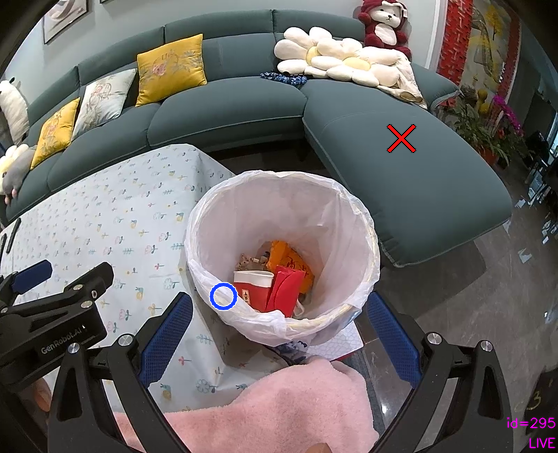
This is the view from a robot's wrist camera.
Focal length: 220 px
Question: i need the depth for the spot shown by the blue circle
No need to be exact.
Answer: 22 cm

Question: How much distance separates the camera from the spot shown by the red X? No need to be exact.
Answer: 57 cm

